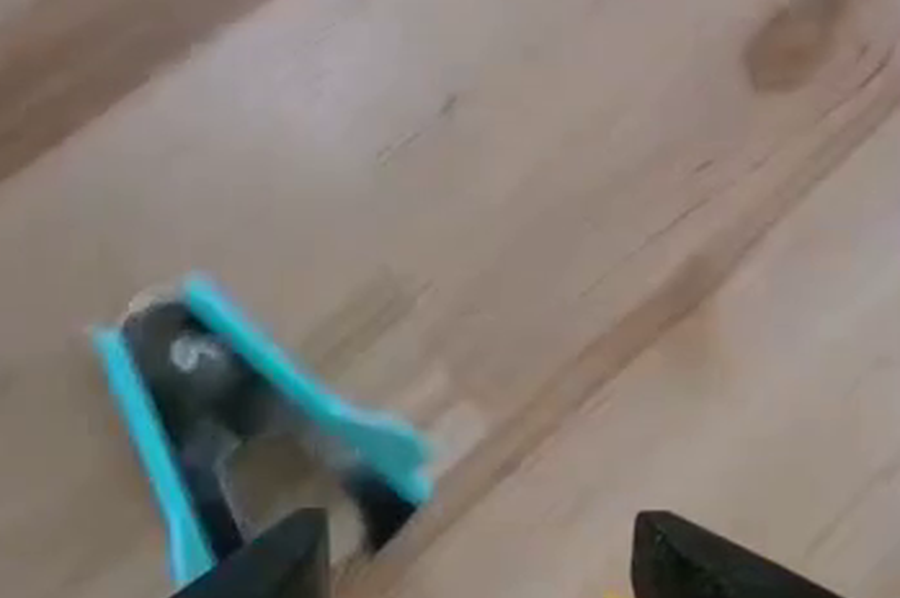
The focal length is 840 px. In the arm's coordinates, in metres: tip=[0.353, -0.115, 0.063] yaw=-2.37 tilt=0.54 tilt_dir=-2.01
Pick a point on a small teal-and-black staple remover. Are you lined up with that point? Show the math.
Small teal-and-black staple remover: pixel (248, 431)
Where the gripper would land: (336, 483)
Error right in the picture ≈ -0.016 m
Error up in the picture ≈ 0.011 m
Picture right, in the arm's axes = (cos(yaw), sin(yaw)) = (cos(-2.37), sin(-2.37)) = (-0.717, -0.697)
Picture up, in the arm's axes = (-sin(yaw), cos(yaw)) = (0.697, -0.717)
Move = error right · picture right + error up · picture up = -0.016 · (-0.717, -0.697) + 0.011 · (0.697, -0.717) = (0.019, 0.003) m
Goal = tip + move = (0.353, -0.115) + (0.019, 0.003) = (0.372, -0.112) m
Distance to move = √(0.019² + 0.003²) = 0.019 m
Lined up (within 0.02 m)? 0.019 < 0.02, so yes
